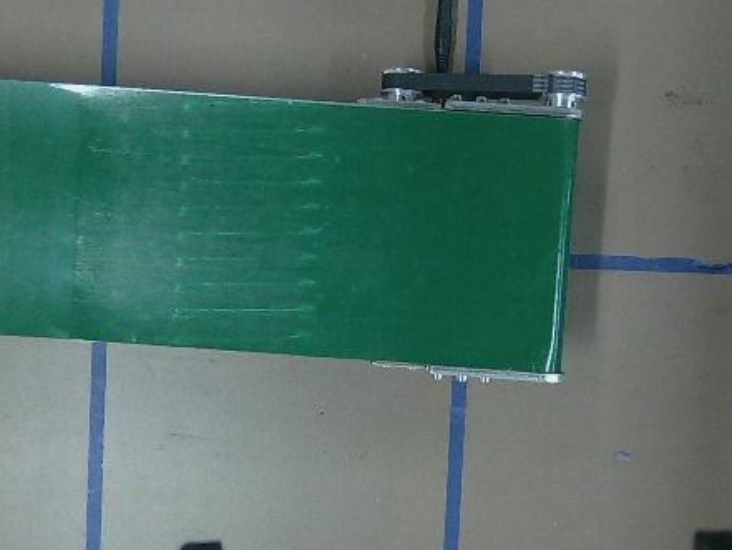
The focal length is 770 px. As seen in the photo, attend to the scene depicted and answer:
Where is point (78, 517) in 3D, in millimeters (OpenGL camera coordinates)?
(-196, -166, -535)

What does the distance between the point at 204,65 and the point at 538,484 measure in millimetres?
361

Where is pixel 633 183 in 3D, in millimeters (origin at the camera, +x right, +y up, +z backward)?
(180, 61, -509)

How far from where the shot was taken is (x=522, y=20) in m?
0.505

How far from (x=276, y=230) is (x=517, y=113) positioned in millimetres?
157

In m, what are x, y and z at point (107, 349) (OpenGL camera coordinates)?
(-0.175, -0.051, -0.528)

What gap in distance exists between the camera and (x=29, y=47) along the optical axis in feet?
1.698

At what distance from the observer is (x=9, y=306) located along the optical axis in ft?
1.490

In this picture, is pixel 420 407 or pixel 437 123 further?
pixel 420 407

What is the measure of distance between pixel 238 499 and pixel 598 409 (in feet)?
0.831

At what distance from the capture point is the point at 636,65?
0.504m

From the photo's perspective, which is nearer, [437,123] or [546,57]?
[437,123]

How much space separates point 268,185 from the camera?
448 mm

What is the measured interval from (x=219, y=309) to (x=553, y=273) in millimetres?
196

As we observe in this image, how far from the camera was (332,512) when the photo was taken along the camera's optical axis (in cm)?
52.9

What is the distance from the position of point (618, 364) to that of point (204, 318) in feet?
0.903

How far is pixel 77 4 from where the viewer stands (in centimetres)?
51.5

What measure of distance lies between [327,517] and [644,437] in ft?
0.734

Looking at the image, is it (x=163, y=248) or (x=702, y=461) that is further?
(x=702, y=461)

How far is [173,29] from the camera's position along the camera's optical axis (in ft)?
1.684

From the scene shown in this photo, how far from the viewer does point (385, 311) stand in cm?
44.8
